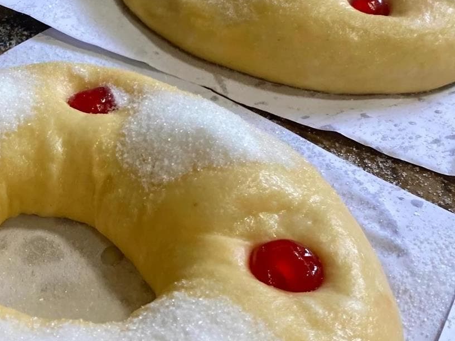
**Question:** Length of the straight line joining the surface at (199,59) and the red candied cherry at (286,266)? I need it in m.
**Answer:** Around 0.165 meters.

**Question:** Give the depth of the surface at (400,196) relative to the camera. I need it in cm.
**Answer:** Around 43.6 centimeters.

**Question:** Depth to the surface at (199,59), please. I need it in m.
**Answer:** About 0.512 meters.

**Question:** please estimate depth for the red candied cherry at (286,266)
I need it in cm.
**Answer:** Depth: 36.6 centimeters.

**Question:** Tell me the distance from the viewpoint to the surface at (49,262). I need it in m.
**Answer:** Maybe 0.401 meters.

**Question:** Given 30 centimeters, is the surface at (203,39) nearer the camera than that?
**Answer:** no

